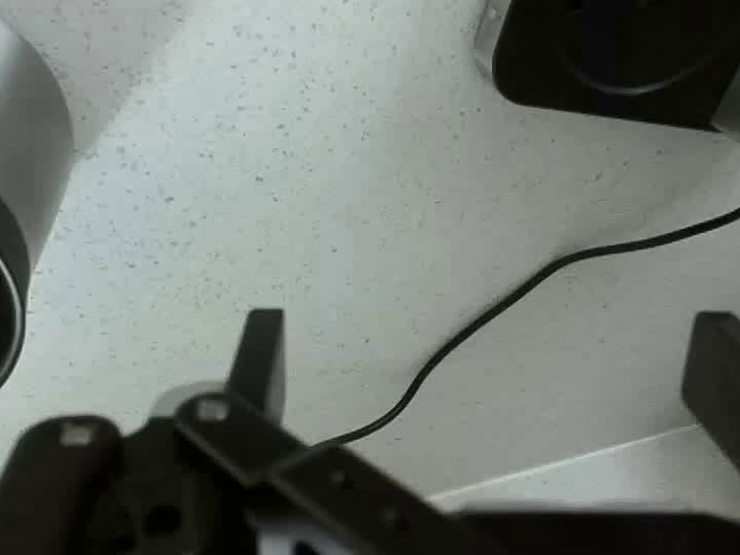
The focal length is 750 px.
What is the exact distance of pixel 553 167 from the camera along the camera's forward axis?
532 millimetres

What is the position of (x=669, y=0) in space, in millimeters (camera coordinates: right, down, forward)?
(176, -163, 443)

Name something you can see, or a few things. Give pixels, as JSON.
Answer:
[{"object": "black cord", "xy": [639, 245]}]

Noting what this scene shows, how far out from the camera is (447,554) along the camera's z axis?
0.078m

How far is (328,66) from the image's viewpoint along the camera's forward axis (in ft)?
1.440

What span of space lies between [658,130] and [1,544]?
532mm

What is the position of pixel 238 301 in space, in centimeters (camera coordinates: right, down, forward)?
(-9.3, 1.7, 52.2)

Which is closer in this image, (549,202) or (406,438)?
(549,202)

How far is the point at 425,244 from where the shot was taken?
1.769 feet

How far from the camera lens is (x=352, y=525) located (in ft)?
0.275

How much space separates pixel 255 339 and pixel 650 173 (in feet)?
1.591

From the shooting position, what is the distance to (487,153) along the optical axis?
50.7cm

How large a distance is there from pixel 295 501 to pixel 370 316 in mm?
477

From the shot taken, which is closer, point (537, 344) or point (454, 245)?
point (454, 245)

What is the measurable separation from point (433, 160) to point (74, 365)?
0.285 metres

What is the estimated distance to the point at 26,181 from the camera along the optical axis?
0.320 metres

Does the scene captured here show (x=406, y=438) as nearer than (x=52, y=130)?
No

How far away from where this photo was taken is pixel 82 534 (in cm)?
9.1
